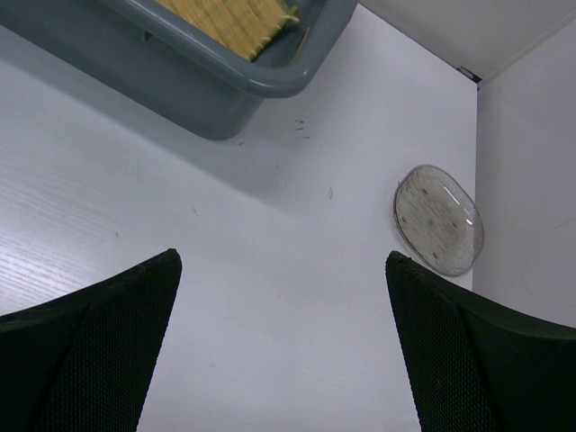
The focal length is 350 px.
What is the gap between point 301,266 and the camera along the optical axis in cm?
36.8

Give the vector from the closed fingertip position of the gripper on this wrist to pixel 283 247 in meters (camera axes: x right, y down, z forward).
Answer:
(-0.008, 0.016, 0.218)

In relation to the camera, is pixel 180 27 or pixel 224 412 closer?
pixel 180 27

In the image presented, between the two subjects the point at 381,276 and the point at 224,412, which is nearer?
the point at 224,412

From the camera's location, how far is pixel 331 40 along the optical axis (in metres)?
0.28

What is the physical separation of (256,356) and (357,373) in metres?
0.11

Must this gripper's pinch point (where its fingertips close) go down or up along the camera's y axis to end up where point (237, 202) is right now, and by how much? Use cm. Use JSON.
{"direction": "up", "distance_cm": 3.0}

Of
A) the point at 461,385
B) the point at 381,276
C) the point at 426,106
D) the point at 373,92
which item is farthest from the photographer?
the point at 426,106

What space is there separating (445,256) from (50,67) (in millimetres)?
486

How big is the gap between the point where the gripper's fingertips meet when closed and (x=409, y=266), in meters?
0.05

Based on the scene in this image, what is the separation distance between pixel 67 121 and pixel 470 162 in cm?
53.7

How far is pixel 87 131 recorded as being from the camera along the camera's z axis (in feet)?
1.06

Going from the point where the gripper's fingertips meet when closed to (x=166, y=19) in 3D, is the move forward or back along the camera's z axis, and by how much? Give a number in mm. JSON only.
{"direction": "forward", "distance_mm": 77}

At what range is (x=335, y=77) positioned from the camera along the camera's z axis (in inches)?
19.15

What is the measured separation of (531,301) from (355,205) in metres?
0.23

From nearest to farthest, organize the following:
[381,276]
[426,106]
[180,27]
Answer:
[180,27], [381,276], [426,106]

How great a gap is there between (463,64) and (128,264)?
0.65 meters

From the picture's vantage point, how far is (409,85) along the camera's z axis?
21.76 inches

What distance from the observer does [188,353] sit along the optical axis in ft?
0.98

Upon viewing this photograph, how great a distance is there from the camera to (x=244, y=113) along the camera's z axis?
32.0cm

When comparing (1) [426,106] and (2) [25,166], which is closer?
(2) [25,166]

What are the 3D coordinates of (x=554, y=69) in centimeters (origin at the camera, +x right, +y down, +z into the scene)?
(38.9, -21.6, 52.5)

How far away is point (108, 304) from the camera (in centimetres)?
9.2

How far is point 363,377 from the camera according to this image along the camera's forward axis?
0.36 metres

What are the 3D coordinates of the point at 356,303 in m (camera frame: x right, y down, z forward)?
(0.066, 0.098, 0.382)

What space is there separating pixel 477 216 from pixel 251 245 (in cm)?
34.1

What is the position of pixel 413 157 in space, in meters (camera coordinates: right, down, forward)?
(0.166, -0.080, 0.499)
